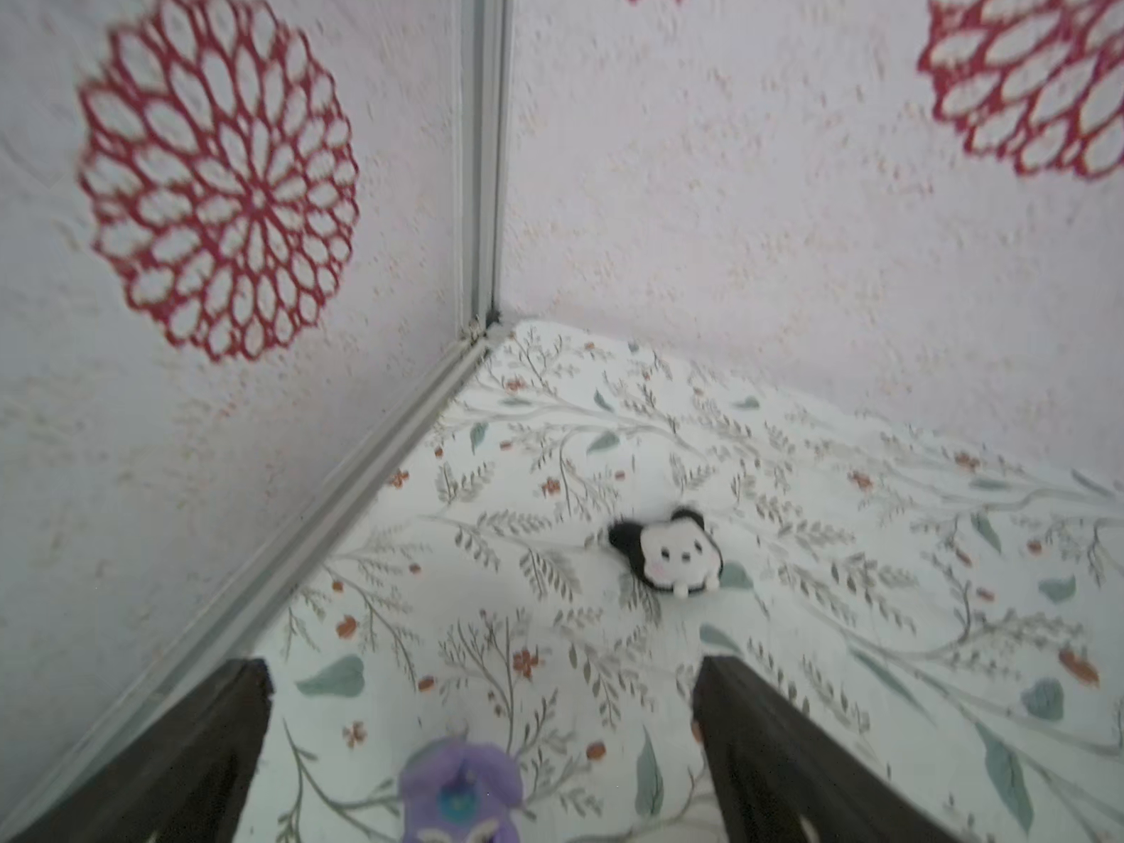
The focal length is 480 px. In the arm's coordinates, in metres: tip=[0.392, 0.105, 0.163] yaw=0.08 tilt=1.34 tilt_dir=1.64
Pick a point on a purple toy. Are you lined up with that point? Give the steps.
Purple toy: pixel (460, 792)
Going straight down, the gripper lands at: (480, 820)
Offset right in the image ≈ -0.007 m
Offset up in the image ≈ 0.006 m
Image right, in the arm's axes = (cos(yaw), sin(yaw)) = (cos(0.08), sin(0.08)) = (0.997, 0.080)
Image up, in the arm's axes = (-sin(yaw), cos(yaw)) = (-0.080, 0.997)
Move = offset right × image right + offset up × image up = -0.007 × (0.997, 0.080) + 0.006 × (-0.080, 0.997) = (-0.007, 0.005) m
Target = tip + move = (0.392, 0.105) + (-0.007, 0.005) = (0.385, 0.110) m
Length of the move = √((-0.007)² + 0.005²) = 0.009 m
Lined up (within 0.02 m)? 0.009 < 0.02, so yes
